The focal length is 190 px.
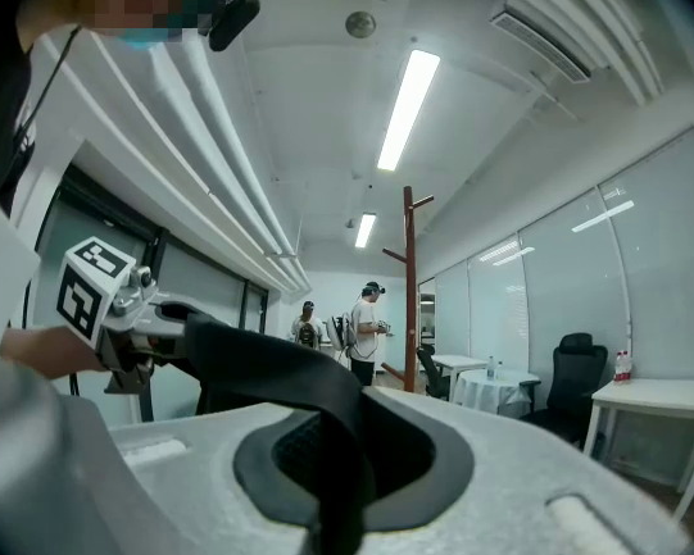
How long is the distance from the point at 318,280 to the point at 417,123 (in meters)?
3.759

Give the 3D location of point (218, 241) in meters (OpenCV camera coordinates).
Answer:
(-1.260, -0.371, 1.725)

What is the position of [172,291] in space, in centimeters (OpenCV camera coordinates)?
(-170.9, 10.3, 154.2)

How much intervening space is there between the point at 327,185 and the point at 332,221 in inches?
43.49

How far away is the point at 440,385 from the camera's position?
7.450 ft

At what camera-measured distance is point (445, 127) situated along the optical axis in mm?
1912

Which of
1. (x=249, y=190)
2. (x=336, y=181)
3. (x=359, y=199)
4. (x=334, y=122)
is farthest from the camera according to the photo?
(x=359, y=199)

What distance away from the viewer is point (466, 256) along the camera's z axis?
9.948 ft

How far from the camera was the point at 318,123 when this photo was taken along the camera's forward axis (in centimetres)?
194.8

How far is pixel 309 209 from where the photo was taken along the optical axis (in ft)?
11.893

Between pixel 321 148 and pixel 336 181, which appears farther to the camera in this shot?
pixel 336 181

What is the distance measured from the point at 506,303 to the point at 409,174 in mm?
2318

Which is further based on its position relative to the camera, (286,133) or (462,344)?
(462,344)

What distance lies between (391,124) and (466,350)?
323.6cm

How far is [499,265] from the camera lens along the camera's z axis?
2.283m

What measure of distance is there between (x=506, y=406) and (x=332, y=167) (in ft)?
11.288

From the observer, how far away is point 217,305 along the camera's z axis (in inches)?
90.51

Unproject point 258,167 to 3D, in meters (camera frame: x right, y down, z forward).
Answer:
(-1.089, -1.374, 2.151)

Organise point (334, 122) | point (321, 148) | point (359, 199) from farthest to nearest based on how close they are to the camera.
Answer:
point (359, 199), point (321, 148), point (334, 122)

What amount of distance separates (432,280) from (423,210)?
1.613m

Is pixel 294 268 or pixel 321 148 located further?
pixel 294 268

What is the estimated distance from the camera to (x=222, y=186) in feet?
3.756

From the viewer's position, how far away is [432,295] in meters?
4.338
